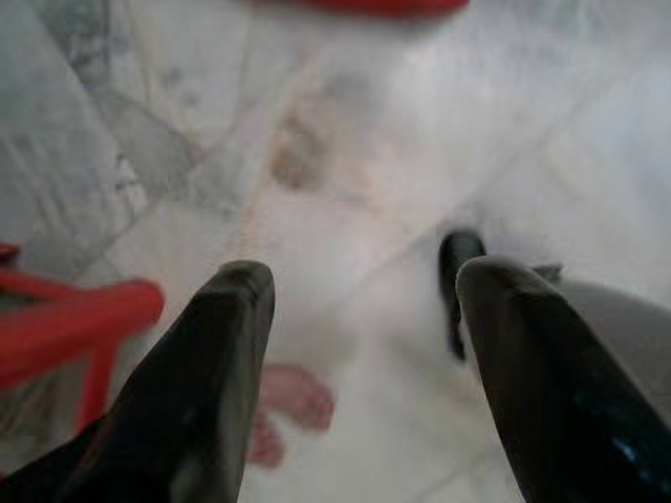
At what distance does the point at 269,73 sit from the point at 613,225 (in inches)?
21.85

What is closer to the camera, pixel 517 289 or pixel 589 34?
pixel 517 289

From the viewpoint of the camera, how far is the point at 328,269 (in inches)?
25.68

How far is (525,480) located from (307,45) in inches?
26.37

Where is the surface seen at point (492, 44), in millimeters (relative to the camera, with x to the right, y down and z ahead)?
(228, -296, 598)

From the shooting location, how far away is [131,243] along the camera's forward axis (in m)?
0.700

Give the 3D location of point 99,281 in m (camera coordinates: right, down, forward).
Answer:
(-0.401, 0.054, 0.715)

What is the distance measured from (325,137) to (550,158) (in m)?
0.330

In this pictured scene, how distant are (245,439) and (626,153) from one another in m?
0.684

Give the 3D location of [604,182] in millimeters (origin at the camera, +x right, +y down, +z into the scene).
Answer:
(385, -95, 589)

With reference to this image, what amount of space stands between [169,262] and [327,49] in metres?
0.421

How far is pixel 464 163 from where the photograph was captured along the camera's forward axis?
613 mm

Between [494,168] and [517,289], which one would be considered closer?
[517,289]

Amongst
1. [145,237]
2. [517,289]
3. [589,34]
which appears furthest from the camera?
[145,237]

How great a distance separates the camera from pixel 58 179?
0.715 metres

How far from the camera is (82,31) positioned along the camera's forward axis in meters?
0.694

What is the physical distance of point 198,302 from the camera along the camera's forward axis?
74 mm

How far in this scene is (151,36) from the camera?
0.674m

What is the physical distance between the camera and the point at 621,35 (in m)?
0.575

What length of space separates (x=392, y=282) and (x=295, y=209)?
0.618 ft

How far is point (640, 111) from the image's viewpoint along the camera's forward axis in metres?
0.577

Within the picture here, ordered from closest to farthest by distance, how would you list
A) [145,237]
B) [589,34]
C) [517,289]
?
[517,289], [589,34], [145,237]

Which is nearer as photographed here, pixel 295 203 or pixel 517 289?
pixel 517 289
